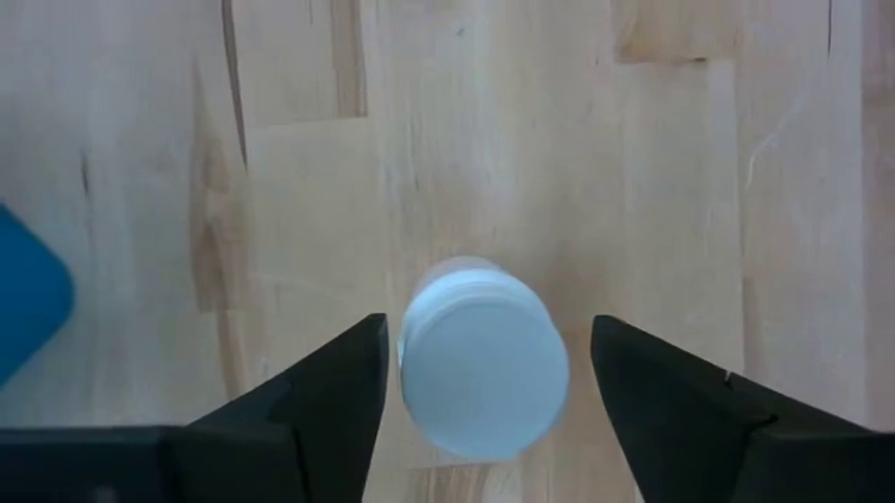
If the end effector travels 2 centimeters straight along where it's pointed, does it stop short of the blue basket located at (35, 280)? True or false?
True.
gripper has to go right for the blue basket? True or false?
False.
